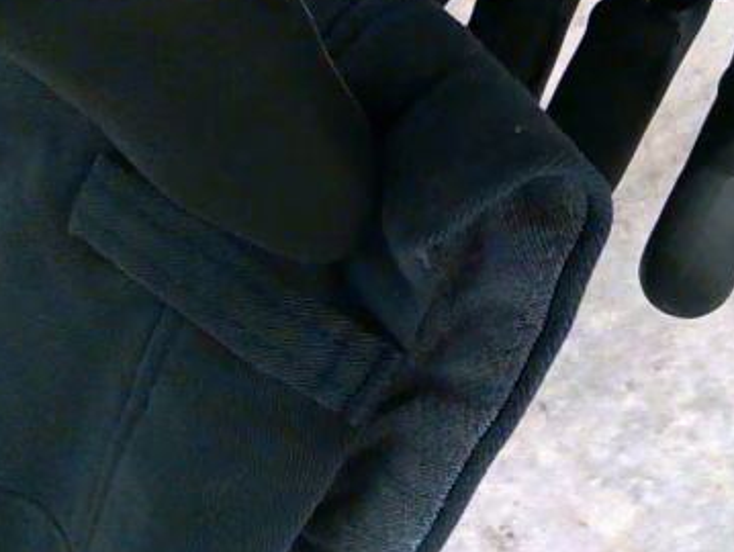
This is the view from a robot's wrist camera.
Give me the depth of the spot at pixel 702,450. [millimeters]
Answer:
635 millimeters
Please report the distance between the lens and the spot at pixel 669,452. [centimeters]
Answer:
64.7 centimeters
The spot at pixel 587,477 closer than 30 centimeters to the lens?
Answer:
No
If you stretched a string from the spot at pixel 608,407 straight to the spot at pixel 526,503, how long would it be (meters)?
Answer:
0.113 meters
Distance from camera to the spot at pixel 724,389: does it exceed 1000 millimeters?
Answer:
No
